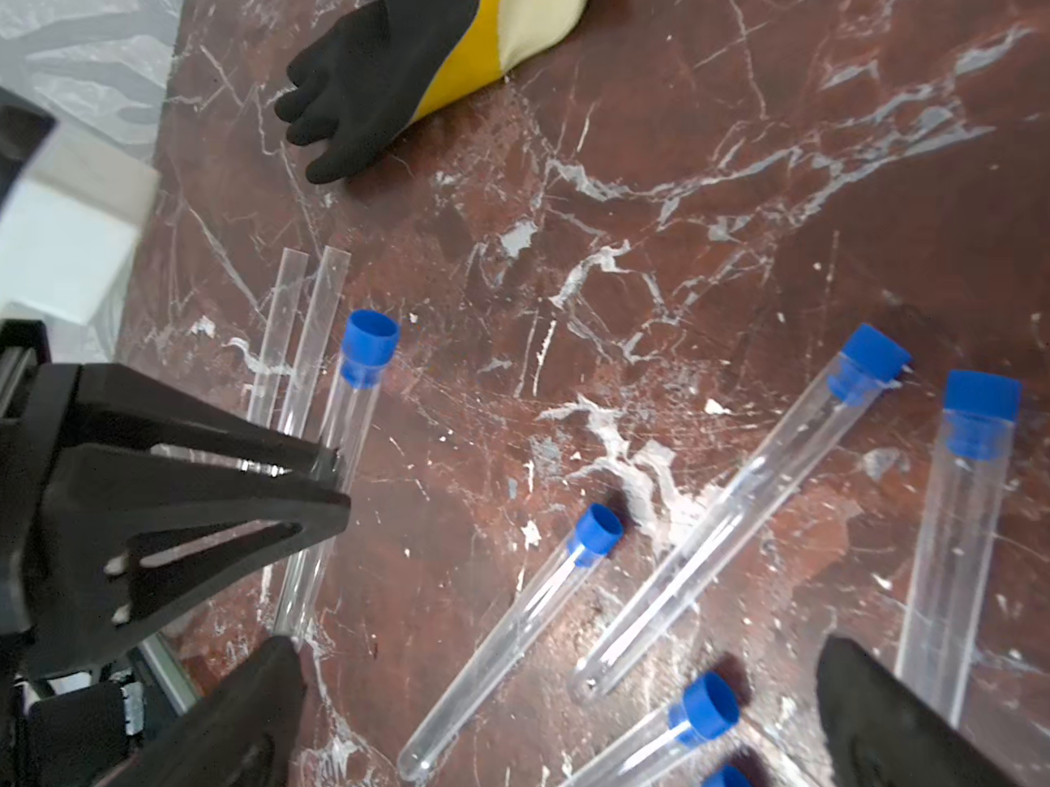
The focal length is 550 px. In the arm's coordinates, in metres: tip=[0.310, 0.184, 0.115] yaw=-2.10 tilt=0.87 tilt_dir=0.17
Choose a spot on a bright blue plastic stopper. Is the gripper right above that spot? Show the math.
Bright blue plastic stopper: pixel (872, 357)
Going straight down, the gripper lands at: (753, 560)
Offset right in the image ≈ 0.040 m
Offset up in the image ≈ 0.058 m
Image right, in the arm's axes = (cos(yaw), sin(yaw)) = (cos(-2.10), sin(-2.10)) = (-0.505, -0.863)
Image up, in the arm's axes = (-sin(yaw), cos(yaw)) = (0.863, -0.505)
Move = offset right * image right + offset up * image up = 0.040 * (-0.505, -0.863) + 0.058 * (0.863, -0.505) = (0.030, -0.064) m
Target = tip + move = (0.310, 0.184) + (0.030, -0.064) = (0.340, 0.120) m
Distance to move = sqrt(0.030^2 + (-0.064)^2) = 0.071 m
Lined up (within 0.02 m)? 0.071 >= 0.02, so no
